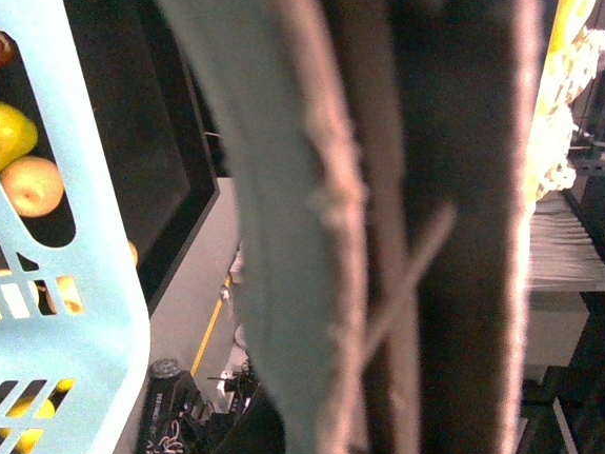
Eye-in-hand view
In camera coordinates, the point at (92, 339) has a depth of 22 cm.
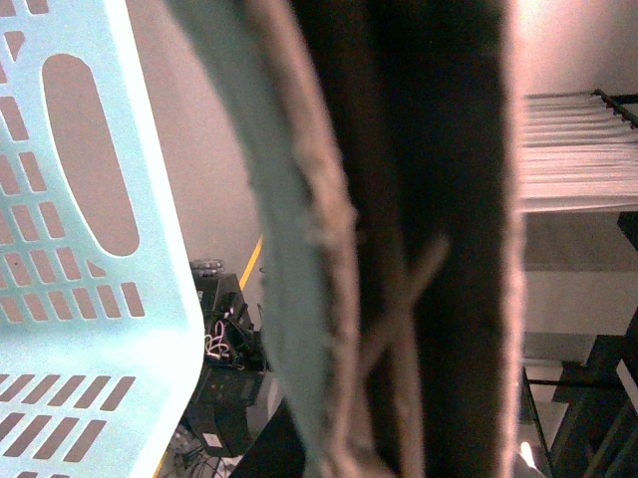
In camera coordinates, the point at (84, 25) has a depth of 18 cm.
